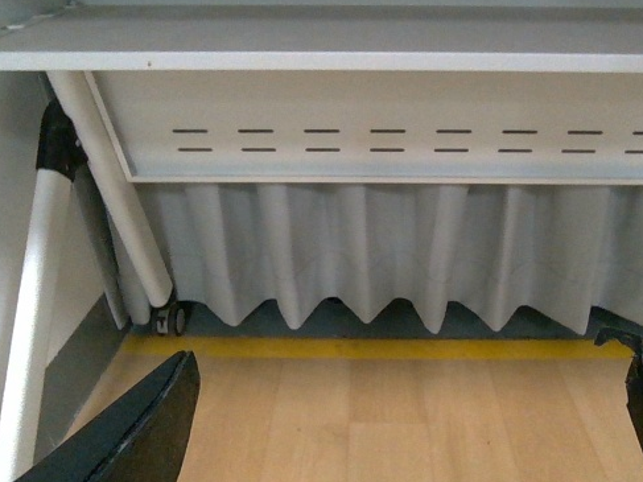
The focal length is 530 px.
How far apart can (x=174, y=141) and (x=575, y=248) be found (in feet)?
2.109

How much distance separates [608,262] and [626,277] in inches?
1.69

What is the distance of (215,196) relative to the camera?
79.8cm

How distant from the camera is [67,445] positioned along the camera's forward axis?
0.248 feet

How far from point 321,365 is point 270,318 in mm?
157

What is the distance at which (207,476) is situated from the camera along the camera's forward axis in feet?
2.330

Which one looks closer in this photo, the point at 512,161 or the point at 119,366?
the point at 512,161

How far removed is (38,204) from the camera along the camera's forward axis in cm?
65.1

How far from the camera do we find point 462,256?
0.878 m

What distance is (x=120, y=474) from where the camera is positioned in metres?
0.075

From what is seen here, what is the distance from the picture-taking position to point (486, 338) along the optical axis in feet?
3.028

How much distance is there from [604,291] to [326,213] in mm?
525

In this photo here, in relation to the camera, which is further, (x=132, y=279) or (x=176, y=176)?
(x=132, y=279)

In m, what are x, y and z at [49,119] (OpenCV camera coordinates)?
(-0.341, -0.153, 0.682)

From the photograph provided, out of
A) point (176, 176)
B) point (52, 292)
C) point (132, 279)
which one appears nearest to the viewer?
point (52, 292)

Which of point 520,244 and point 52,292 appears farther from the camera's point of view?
point 520,244

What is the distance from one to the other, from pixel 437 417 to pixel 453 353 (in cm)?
14.6

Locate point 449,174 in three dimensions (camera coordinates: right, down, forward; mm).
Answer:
(187, -96, 759)

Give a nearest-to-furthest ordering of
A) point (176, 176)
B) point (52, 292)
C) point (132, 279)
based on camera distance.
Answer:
point (52, 292) < point (176, 176) < point (132, 279)

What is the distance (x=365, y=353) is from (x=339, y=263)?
163mm

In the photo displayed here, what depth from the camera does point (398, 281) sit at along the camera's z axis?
0.905 metres

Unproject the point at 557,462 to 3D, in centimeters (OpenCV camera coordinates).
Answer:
(32.6, 30.6, 70.1)

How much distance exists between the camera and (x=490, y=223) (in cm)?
84.0
